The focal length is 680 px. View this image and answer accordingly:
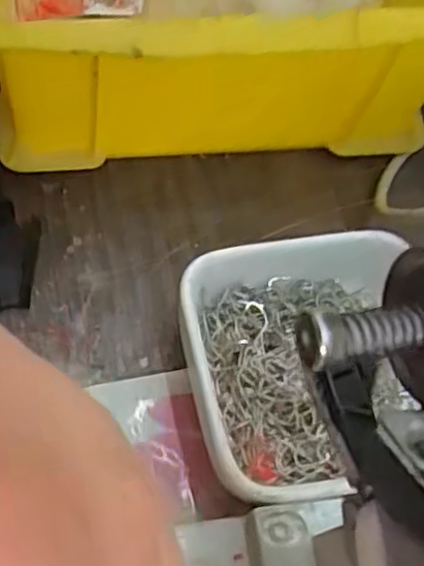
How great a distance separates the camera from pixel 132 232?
260 mm

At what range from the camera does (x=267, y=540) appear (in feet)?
0.62

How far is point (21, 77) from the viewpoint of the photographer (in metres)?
0.21

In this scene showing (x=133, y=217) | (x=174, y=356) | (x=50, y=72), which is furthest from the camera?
(x=133, y=217)

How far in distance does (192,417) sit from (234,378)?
0.069ft

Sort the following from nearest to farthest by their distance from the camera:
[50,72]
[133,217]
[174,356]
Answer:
[50,72] → [174,356] → [133,217]

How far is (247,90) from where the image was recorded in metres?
0.24

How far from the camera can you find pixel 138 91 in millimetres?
234

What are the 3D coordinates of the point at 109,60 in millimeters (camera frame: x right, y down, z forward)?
(-33, -69, 210)

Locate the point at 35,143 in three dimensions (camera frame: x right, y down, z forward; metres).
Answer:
(-0.069, -0.054, 0.258)

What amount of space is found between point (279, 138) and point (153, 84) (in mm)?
66

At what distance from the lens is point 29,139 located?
25.6cm

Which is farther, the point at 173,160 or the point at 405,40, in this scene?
the point at 173,160

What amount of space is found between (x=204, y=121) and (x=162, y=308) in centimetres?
7.2

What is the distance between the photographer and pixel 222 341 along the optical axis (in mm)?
231

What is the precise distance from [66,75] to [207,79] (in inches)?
1.86

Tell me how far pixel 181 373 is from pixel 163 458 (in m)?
0.03

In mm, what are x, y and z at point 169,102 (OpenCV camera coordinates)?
(-16, -64, 244)

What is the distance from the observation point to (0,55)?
0.20 metres

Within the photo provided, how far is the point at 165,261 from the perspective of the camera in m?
0.26

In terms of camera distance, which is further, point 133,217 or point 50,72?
point 133,217

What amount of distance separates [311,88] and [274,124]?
0.083 ft
